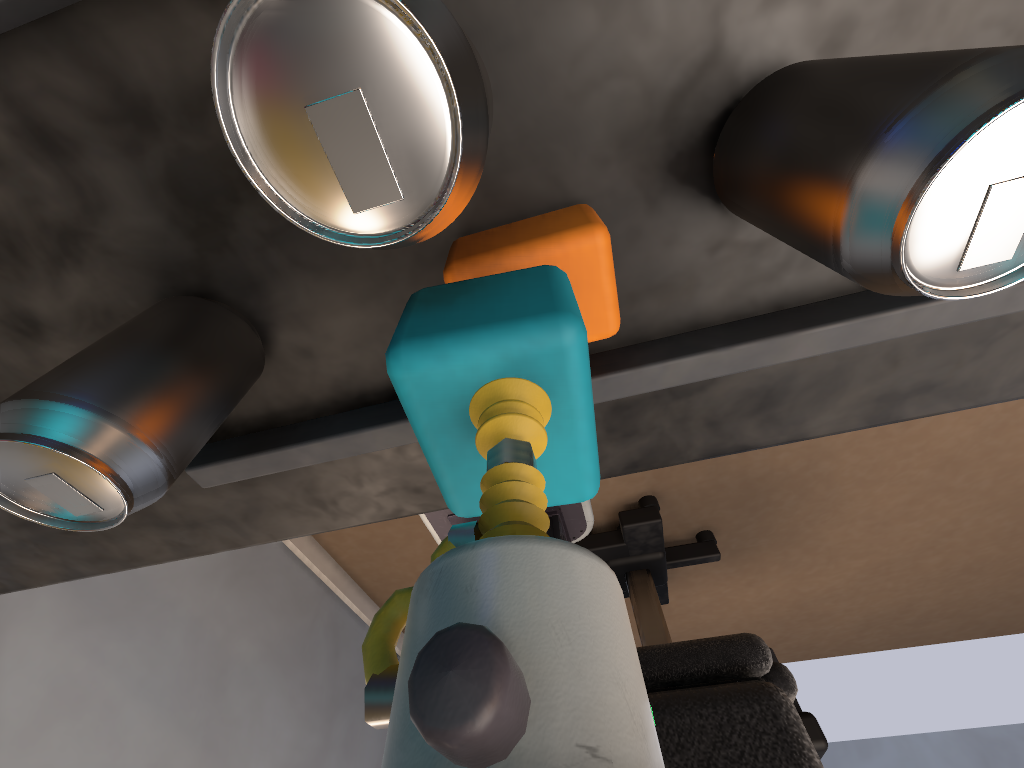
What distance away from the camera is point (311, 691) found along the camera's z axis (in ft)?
4.88

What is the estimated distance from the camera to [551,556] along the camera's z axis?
6.6 cm

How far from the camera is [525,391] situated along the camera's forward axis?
4.65 inches

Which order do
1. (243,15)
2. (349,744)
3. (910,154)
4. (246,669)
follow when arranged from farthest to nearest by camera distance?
(349,744), (246,669), (910,154), (243,15)

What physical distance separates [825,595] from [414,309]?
2.65 meters

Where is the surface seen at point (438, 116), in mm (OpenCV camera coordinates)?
(-17, -62, 96)

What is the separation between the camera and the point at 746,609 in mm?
2070

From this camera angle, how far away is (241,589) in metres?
1.30

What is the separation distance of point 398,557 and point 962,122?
1900 mm

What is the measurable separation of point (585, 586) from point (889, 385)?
35.0 cm

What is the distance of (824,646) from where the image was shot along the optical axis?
235.2 centimetres

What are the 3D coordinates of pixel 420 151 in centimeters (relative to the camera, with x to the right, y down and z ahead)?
(-2.2, -5.6, 10.0)

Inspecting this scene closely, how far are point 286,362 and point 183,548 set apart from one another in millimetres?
263

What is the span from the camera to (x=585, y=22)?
17.7 cm

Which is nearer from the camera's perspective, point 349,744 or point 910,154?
point 910,154

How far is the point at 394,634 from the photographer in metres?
0.08

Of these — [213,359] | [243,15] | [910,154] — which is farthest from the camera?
[213,359]

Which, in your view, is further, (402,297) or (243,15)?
(402,297)

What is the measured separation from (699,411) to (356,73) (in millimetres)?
291

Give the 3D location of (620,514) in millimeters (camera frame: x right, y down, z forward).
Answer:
(393, 472, 1501)

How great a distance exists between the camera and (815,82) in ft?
0.49

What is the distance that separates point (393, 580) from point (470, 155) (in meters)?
2.03

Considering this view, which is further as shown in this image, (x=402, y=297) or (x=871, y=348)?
(x=871, y=348)
